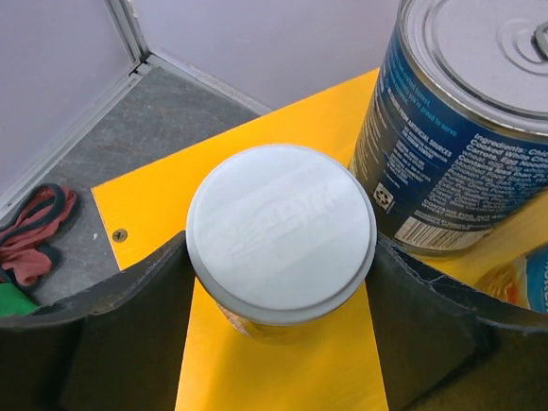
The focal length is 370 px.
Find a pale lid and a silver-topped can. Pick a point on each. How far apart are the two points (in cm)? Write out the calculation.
Pale lid: pixel (282, 232), depth: about 12.4 cm
Silver-topped can: pixel (475, 126), depth: about 10.5 cm
Difference across the image: about 6.5 cm
Depth difference = 12.4 - 10.5 = 1.9 cm
Distance = sqrt(difference across the image^2 + depth difference^2) = sqrt(6.5^2 + 1.9^2) = 6.8 cm
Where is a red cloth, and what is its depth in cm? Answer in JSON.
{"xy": [17, 255], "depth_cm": 52.2}
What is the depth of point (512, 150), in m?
0.11
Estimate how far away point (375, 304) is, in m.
0.13
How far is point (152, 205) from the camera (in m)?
0.21
